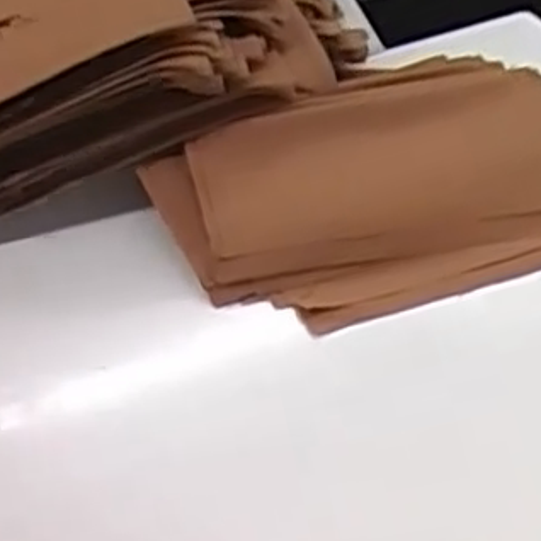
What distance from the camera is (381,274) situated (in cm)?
57.0

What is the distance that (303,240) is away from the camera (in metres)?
0.57

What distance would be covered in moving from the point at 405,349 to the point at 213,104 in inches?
6.99

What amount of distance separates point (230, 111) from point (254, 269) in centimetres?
10.4

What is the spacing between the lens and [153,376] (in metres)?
0.56

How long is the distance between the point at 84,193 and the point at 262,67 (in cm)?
12.8

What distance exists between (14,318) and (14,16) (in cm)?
18.2

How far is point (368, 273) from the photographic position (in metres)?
0.57

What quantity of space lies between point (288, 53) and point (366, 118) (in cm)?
6.3

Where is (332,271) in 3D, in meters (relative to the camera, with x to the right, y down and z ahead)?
(0.033, 0.001, 0.569)

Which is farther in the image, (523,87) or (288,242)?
(523,87)

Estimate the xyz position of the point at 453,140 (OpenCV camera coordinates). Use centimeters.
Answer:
(10.2, -7.3, 60.7)

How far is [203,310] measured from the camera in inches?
22.03

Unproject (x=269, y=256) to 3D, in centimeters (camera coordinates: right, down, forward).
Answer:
(-0.1, -0.8, 56.6)

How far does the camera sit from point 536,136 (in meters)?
0.62

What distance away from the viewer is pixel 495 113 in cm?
62.1

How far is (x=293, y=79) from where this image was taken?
24.49 inches

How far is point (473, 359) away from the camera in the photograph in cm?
55.9

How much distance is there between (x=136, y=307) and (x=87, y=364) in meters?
0.04

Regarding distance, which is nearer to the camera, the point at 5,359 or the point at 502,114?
the point at 5,359
